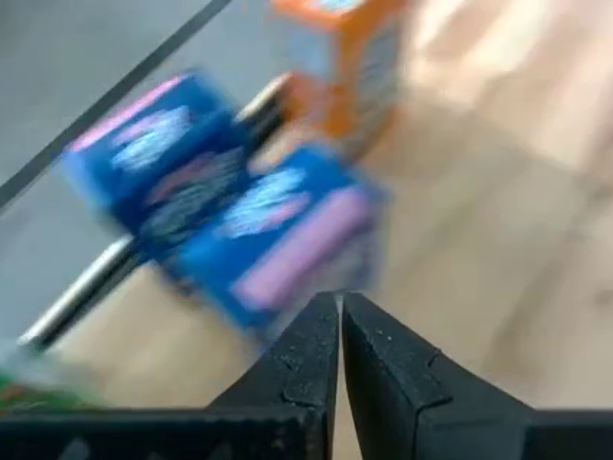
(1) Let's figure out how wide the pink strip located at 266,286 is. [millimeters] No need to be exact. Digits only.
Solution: 14
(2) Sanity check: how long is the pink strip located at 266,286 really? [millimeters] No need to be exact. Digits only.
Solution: 57
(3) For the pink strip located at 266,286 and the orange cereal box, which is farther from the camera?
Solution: orange cereal box
